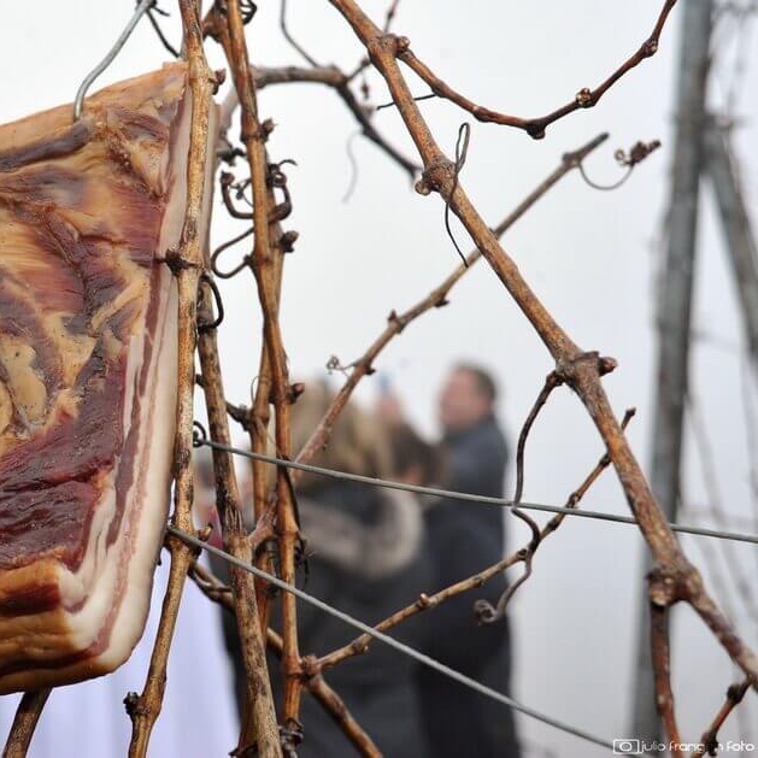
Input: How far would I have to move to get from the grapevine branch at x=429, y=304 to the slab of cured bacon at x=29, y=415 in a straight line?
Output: About 31.4 centimeters
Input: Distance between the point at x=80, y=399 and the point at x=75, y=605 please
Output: About 9.5 centimeters
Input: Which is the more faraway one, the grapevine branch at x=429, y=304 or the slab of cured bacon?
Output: The grapevine branch
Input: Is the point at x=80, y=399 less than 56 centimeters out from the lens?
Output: No
